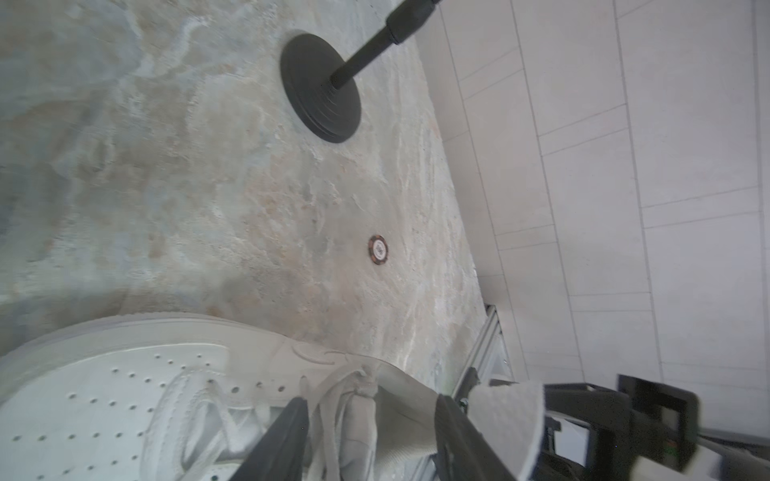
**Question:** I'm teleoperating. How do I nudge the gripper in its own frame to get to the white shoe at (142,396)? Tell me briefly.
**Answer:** Shift 12.2 centimetres left, 3.9 centimetres down and 3.3 centimetres forward.

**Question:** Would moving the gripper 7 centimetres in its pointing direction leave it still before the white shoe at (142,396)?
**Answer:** Nope

